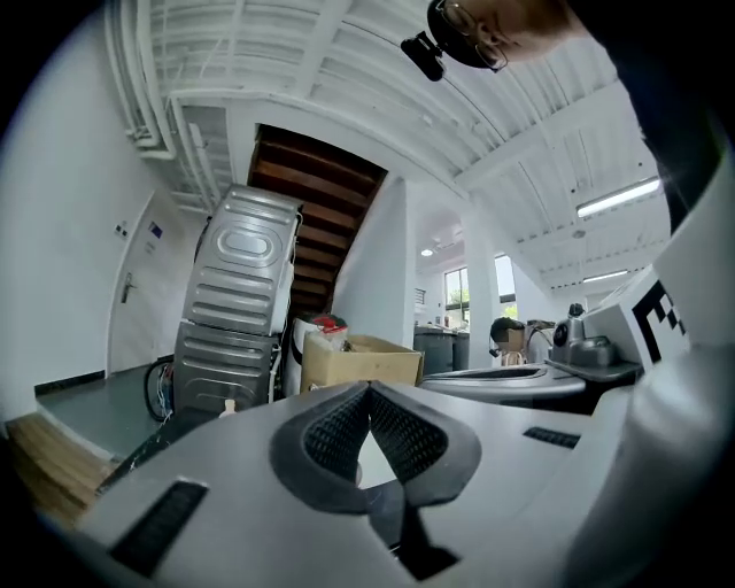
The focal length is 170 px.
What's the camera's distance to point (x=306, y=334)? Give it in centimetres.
Approximately 104.3 cm

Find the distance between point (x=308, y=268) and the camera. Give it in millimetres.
Approximately 2249 mm

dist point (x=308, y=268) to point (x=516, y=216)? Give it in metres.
Approximately 2.998 m

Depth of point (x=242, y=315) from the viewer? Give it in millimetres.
Approximately 754 mm

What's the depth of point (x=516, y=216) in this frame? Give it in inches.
Approximately 73.6 in

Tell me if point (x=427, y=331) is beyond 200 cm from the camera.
No

